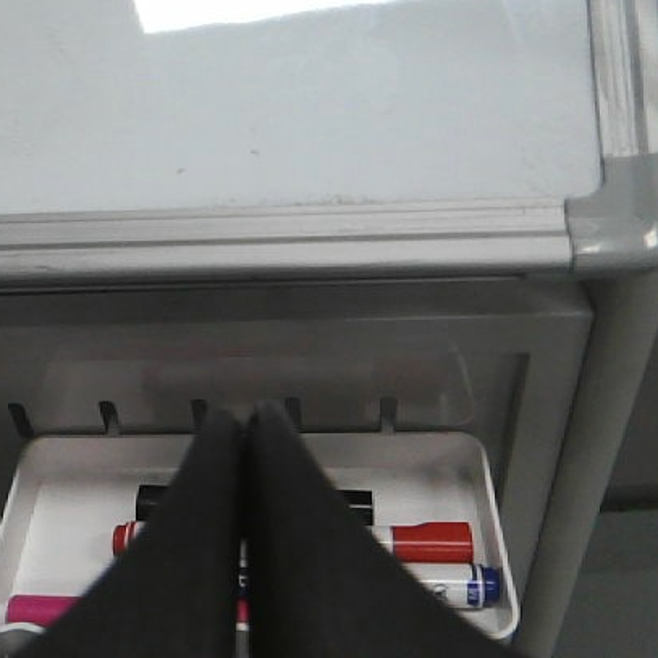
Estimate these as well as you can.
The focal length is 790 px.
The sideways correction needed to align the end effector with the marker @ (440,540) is 0.080 m to the right.
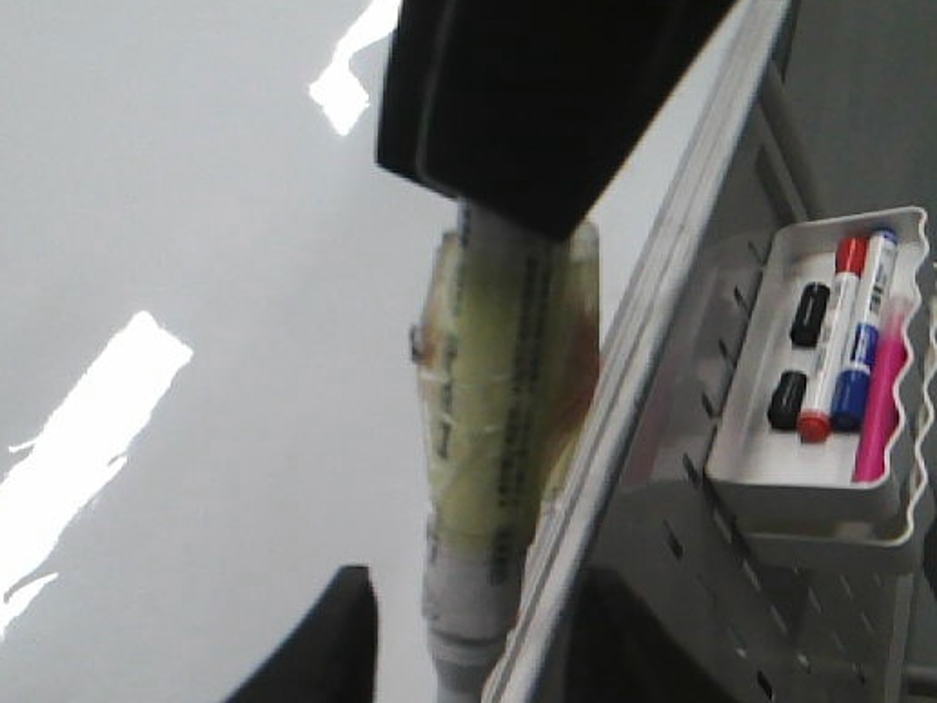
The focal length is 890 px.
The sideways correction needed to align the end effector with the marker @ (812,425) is 0.178 m to the right.
